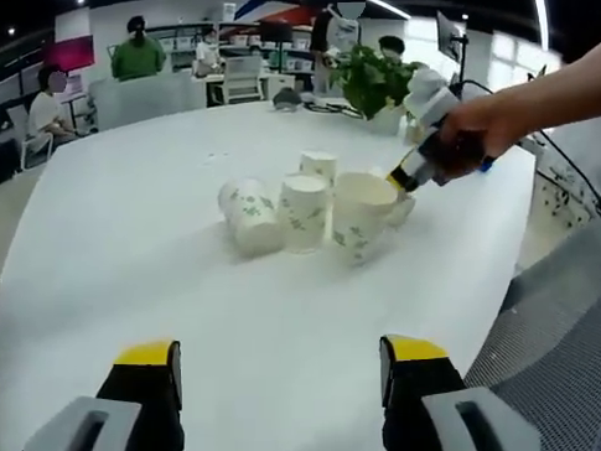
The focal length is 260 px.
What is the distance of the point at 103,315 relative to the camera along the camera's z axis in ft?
0.710

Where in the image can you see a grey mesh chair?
[568, 357]

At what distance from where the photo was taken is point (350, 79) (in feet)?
2.573

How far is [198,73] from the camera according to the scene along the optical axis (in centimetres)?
318.9

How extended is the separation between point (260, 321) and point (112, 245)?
0.246 m

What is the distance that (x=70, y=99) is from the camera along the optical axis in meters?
1.592

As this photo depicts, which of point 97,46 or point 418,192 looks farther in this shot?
point 97,46

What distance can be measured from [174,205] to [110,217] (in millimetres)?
118

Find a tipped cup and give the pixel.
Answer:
(250, 218)

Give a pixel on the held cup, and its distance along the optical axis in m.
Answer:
[362,216], 0.272 m

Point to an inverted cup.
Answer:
(304,212)

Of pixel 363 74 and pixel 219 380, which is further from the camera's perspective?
pixel 363 74

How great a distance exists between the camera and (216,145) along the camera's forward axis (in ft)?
2.083

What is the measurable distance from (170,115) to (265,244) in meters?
0.948

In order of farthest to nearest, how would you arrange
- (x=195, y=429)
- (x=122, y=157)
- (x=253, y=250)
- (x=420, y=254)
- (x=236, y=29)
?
(x=236, y=29), (x=122, y=157), (x=420, y=254), (x=253, y=250), (x=195, y=429)

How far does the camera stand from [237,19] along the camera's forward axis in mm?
4055

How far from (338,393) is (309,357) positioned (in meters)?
0.045

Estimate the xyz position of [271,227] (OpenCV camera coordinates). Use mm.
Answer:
(-33, 2, 304)

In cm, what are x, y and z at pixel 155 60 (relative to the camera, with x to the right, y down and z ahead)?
(-124.0, -146.2, 169.8)

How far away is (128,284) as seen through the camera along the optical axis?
259mm

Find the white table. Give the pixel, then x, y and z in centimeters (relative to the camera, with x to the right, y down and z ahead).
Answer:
(123,258), at (-23.5, 4.6, 29.0)

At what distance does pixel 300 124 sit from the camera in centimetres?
84.9

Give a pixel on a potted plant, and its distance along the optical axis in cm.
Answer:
(374, 77), 69.7 cm
